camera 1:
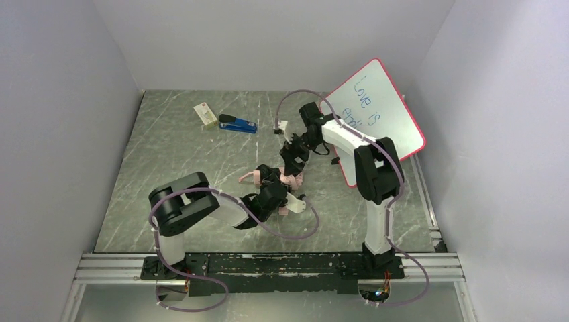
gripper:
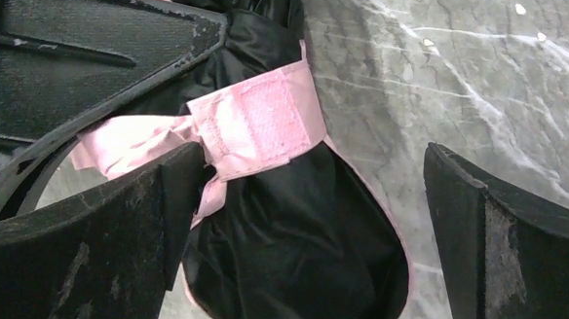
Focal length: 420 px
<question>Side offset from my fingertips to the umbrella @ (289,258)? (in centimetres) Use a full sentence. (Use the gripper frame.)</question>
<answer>The left-right offset of the umbrella @ (289,258) with respect to the end effector is 0.7 cm to the left.</answer>
